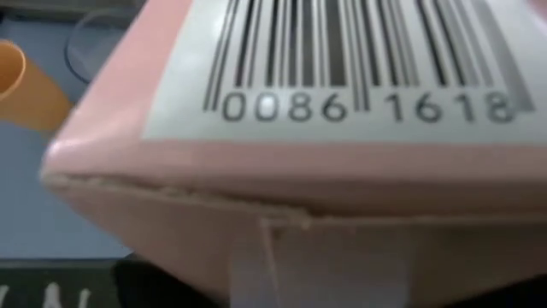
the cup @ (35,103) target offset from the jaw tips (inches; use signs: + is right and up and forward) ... [-11.2, 0.2, 8.5]
